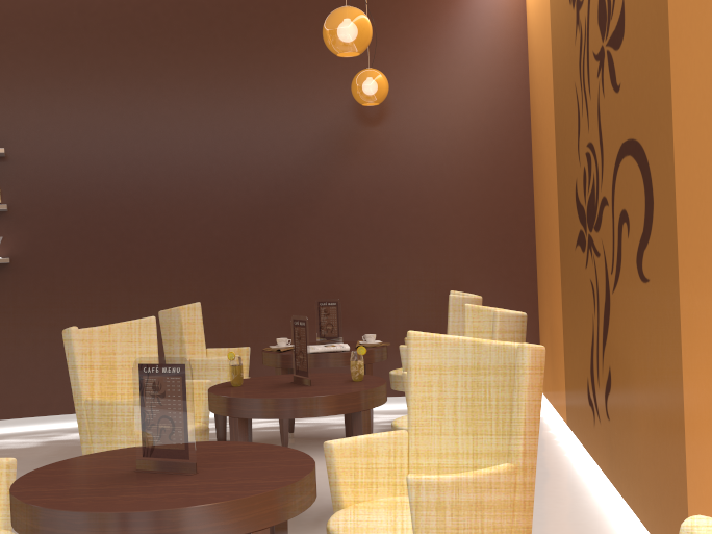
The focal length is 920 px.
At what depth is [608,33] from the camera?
4.24m

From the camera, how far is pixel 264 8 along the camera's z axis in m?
7.84

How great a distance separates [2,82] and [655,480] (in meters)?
6.05

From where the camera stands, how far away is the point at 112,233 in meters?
7.70

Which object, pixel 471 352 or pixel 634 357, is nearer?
pixel 471 352

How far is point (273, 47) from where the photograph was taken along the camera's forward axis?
7852 millimetres

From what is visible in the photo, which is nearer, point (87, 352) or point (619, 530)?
point (619, 530)

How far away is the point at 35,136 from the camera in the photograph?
7554mm

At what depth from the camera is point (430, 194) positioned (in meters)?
7.83

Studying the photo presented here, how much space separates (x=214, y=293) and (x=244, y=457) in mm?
5068

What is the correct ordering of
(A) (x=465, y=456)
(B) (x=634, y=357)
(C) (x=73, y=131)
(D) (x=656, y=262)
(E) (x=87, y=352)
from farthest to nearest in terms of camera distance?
1. (C) (x=73, y=131)
2. (E) (x=87, y=352)
3. (B) (x=634, y=357)
4. (D) (x=656, y=262)
5. (A) (x=465, y=456)

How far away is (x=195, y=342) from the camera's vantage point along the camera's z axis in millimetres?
6678

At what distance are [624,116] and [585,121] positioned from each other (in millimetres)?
1023

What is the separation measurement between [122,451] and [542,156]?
15.7 feet

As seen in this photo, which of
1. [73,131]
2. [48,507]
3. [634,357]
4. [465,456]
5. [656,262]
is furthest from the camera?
[73,131]

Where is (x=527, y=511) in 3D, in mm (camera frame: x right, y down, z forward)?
(498, 711, 2689)

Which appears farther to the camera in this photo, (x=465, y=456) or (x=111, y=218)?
(x=111, y=218)

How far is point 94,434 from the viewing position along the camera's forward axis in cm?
434

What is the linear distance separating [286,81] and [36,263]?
2574 mm

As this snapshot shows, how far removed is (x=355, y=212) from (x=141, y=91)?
6.81 feet

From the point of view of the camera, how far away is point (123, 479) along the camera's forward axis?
261cm

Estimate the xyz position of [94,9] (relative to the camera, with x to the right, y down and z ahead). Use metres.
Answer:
(-2.18, -2.14, 7.68)

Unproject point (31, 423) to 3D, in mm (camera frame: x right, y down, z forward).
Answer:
(-2693, 1297, 7630)
